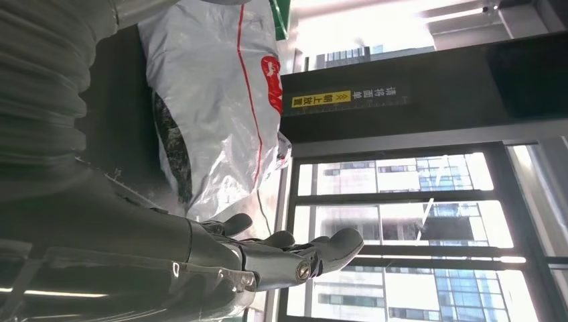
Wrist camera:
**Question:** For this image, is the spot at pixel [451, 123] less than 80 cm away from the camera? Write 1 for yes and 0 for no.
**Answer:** 1

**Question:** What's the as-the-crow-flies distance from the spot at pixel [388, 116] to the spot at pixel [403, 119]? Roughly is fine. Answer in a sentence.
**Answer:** That's roughly 2 cm.

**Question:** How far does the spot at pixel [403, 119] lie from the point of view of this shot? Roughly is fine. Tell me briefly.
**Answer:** 37 cm, roughly.

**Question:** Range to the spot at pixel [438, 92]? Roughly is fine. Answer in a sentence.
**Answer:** It's roughly 37 cm from the lens.

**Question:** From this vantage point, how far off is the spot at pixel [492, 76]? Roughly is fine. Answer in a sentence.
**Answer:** It's roughly 36 cm from the lens.

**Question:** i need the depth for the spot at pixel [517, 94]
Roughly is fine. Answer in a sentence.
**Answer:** It's about 34 cm away.

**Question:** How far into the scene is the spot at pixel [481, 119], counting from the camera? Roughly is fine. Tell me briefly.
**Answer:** Roughly 34 cm.

